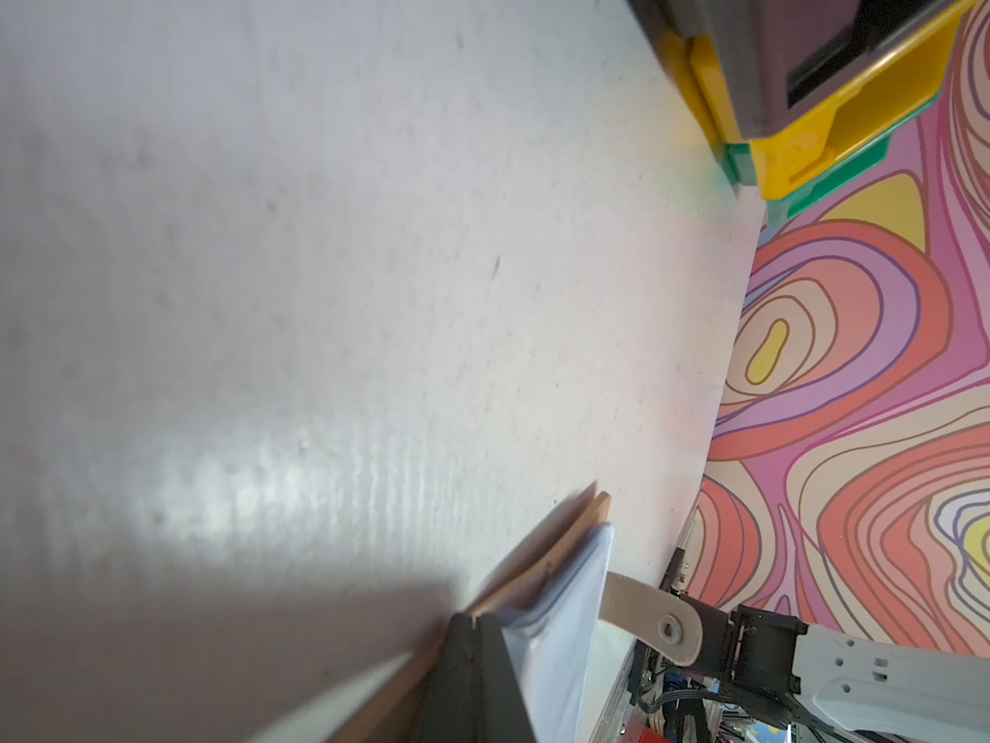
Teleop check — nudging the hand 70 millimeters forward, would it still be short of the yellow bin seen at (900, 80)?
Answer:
Yes.
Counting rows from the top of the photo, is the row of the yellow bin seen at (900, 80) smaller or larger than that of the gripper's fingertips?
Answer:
Smaller.
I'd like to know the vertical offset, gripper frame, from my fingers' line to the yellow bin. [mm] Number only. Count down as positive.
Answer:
-114
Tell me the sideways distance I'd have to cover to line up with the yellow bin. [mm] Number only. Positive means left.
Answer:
-187
